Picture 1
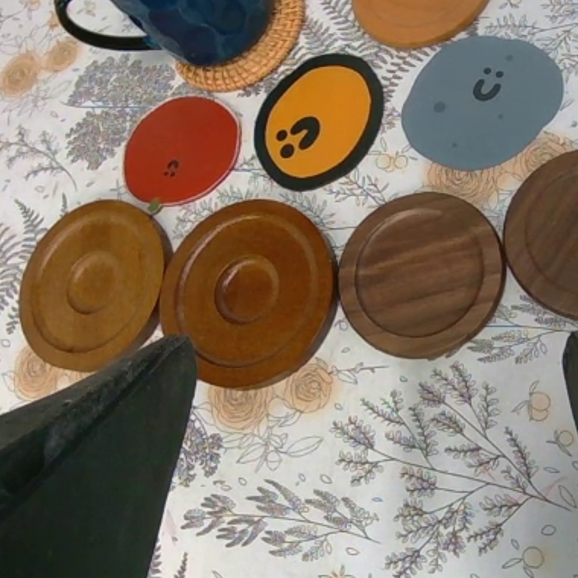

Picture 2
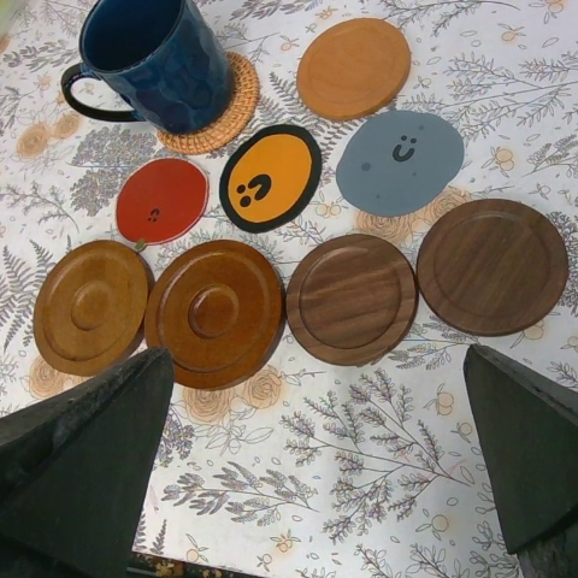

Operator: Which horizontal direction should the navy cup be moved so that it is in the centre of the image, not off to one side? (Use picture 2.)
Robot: right
